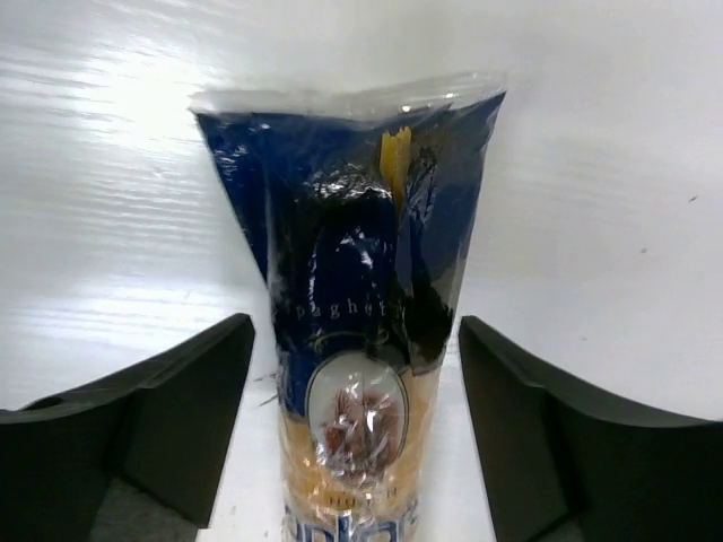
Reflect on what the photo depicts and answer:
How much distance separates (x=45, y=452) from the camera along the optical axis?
0.06 metres

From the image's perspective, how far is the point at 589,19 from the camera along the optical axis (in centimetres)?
14.7

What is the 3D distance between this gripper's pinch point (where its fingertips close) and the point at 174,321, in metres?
0.07

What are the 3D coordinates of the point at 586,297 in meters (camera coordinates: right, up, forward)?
(0.092, -0.013, 0.188)

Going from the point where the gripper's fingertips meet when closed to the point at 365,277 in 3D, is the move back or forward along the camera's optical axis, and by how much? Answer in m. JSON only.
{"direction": "back", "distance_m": 0.031}

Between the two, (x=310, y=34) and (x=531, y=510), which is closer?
(x=531, y=510)

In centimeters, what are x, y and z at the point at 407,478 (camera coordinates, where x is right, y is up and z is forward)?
(1.3, -7.7, 16.1)

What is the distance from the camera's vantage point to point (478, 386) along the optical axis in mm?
124

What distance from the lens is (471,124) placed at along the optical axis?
0.426 ft

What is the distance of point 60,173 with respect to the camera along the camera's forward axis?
144mm

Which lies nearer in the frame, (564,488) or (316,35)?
(564,488)

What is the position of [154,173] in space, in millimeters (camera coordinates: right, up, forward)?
(-73, 32, 148)

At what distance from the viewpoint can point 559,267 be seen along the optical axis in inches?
7.11

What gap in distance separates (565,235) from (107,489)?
0.17 meters

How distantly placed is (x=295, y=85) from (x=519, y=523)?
0.14m

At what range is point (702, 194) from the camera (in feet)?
0.58

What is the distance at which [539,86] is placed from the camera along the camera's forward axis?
15.3 cm

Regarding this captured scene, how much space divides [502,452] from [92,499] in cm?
8.1

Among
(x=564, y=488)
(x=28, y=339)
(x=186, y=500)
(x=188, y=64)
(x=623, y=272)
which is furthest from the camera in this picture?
(x=623, y=272)

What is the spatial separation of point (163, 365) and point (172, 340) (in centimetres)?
8.0

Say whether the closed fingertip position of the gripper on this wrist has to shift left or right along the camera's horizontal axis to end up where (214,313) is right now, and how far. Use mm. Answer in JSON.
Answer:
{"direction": "left", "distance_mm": 54}

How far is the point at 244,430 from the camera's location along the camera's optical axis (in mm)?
190

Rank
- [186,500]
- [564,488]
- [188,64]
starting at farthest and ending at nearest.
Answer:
[188,64] → [186,500] → [564,488]

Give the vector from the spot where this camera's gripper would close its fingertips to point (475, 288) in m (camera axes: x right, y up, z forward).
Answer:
(0.048, 0.011, 0.030)

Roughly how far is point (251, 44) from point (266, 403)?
5.38 inches

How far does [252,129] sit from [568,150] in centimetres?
11.4

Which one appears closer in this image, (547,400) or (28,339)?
(547,400)
